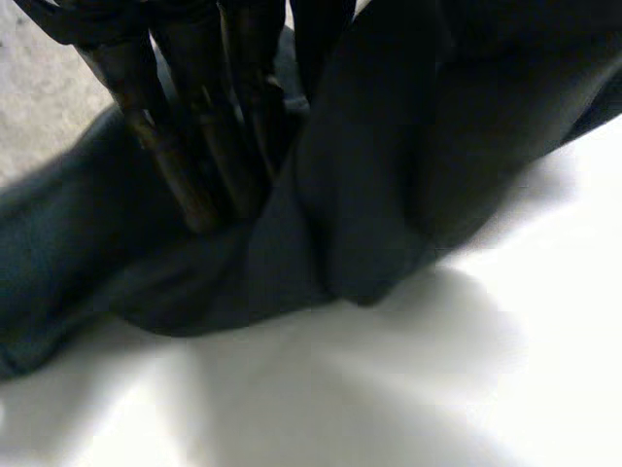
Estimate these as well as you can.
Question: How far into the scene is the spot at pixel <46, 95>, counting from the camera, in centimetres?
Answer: 50.9 cm

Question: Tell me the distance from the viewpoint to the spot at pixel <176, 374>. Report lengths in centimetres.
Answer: 20.0 cm

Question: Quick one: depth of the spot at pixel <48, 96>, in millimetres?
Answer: 511 mm

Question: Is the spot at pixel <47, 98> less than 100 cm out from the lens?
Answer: Yep

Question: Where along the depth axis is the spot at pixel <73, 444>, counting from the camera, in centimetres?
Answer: 17.7 cm

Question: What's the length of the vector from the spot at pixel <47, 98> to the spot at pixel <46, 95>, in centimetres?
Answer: 0.4 cm

